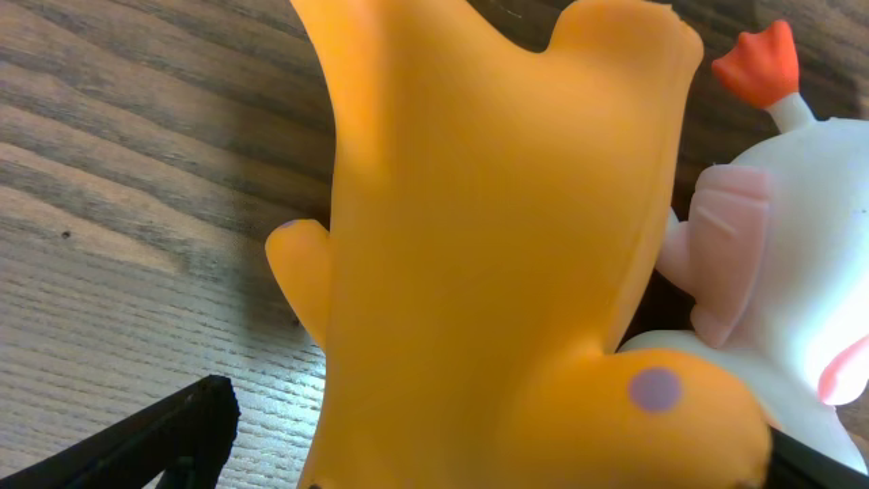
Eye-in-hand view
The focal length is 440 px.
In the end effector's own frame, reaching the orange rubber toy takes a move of 1 cm right, 3 cm up and 1 cm back.
